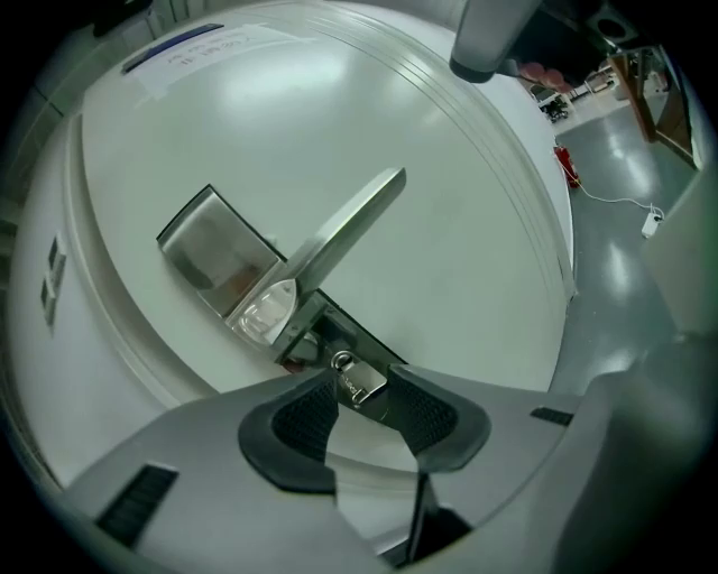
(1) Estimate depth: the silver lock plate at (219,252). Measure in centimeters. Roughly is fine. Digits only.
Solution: 11
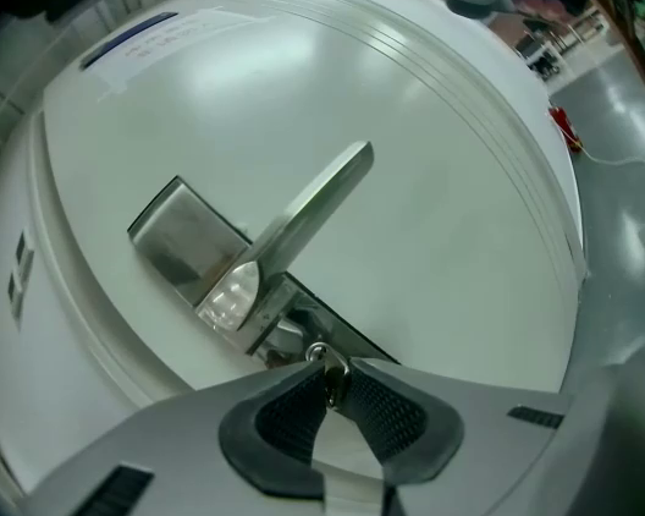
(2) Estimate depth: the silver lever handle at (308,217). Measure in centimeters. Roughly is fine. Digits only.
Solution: 9
